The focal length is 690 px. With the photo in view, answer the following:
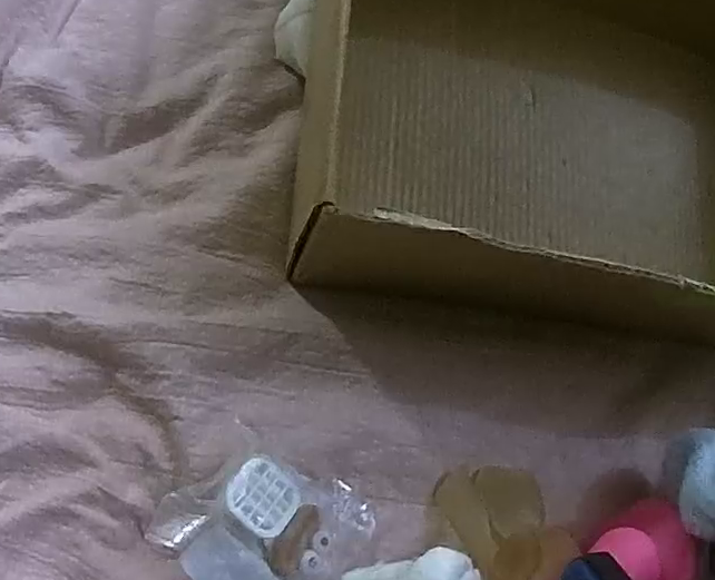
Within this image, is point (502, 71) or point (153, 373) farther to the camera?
point (502, 71)

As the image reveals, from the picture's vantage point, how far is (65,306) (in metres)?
0.245

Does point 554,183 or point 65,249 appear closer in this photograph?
point 65,249

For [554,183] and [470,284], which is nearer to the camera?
[470,284]

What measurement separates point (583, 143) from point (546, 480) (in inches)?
6.73

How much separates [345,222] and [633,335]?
172 mm

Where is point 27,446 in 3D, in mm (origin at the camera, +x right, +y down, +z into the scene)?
(-115, 54, 217)

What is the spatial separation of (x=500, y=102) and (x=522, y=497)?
7.38 inches

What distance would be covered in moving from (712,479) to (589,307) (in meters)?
0.084

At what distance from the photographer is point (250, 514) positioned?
0.660ft

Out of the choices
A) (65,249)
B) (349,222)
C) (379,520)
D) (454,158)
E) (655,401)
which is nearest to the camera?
(349,222)

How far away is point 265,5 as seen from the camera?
14.30 inches

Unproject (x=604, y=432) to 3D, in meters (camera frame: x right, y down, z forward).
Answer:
(0.105, 0.057, 0.271)

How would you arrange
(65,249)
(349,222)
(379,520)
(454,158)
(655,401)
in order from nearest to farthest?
1. (349,222)
2. (379,520)
3. (65,249)
4. (655,401)
5. (454,158)

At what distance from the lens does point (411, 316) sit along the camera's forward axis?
27.3 cm

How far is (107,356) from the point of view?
23.7 centimetres

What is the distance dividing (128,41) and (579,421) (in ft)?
0.932

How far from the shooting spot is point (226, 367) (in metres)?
0.240

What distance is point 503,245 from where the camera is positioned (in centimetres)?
19.9

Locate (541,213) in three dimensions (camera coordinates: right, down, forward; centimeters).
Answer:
(8.7, -3.7, 31.5)

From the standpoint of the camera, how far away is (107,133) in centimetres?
30.3

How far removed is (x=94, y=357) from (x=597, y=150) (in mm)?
257

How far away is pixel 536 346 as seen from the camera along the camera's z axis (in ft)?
0.928
